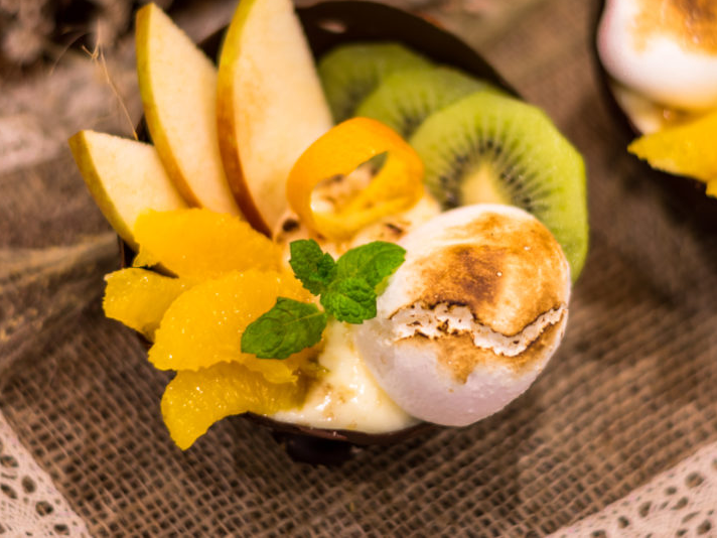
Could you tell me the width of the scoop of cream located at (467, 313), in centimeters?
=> roughly 5.0 cm
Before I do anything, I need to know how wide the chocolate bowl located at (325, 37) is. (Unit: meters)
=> roughly 0.118 m
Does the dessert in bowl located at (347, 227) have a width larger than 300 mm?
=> nope
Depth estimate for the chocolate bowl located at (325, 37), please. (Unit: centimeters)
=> roughly 28.1 cm
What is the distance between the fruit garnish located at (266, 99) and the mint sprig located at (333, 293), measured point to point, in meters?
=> roughly 0.055 m
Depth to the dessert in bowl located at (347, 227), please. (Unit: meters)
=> roughly 0.256 m
